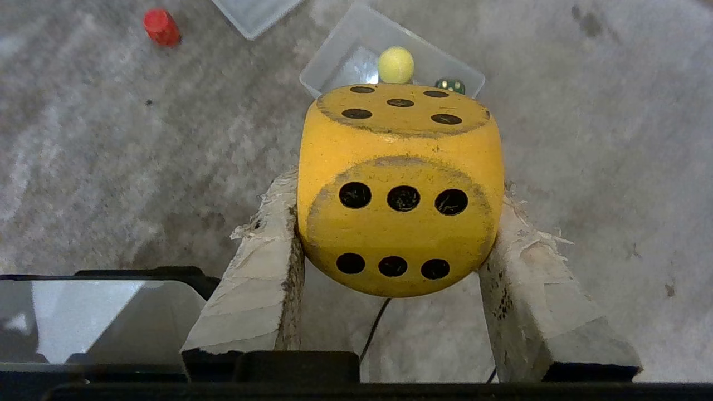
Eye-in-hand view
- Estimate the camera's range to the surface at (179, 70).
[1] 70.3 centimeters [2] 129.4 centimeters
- 1
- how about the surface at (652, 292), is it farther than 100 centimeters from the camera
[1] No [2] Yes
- 1
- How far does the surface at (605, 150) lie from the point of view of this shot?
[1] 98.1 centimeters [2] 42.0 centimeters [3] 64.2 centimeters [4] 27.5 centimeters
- 3
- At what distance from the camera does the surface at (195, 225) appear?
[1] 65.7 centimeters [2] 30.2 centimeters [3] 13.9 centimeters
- 1
